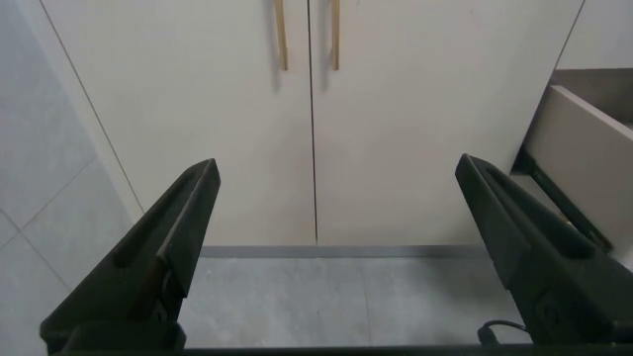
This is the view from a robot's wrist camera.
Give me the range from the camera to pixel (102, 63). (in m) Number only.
0.529
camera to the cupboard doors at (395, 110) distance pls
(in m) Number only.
0.575
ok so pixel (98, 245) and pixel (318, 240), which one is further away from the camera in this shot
pixel (318, 240)
